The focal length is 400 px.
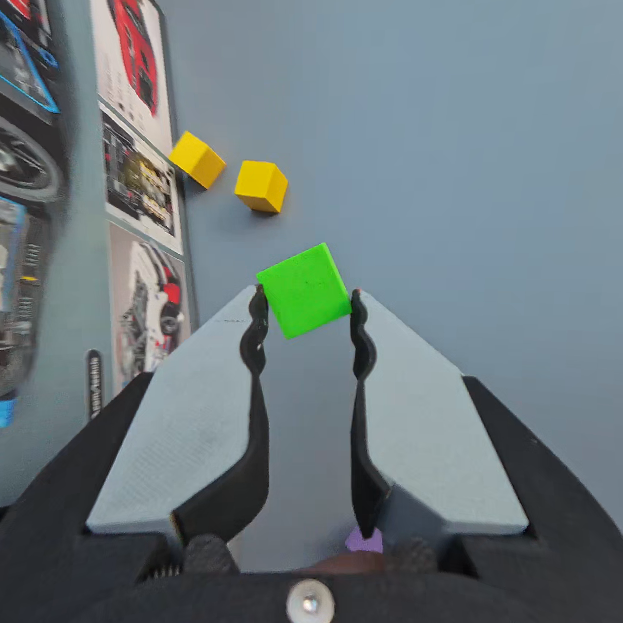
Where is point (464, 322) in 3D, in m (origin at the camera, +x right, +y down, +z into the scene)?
(0.093, 0.008, 0.242)

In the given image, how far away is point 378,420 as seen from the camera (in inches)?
3.18

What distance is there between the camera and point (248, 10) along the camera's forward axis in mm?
338

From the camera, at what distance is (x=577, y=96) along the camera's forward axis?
0.24m

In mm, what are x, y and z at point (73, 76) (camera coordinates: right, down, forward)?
(-135, -132, 233)

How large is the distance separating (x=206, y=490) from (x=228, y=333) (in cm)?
5.0

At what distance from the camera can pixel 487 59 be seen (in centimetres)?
26.7

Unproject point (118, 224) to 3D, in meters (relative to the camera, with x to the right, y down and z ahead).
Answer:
(-0.114, -0.050, 0.238)

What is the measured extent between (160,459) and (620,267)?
253 millimetres

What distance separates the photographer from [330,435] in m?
0.26

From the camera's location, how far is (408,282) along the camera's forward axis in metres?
0.26

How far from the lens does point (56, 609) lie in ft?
0.16

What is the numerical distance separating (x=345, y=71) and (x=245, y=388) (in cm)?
28.6

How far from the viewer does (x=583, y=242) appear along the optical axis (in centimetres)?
23.0

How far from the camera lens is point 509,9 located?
0.27 m

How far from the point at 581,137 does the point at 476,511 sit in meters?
0.26
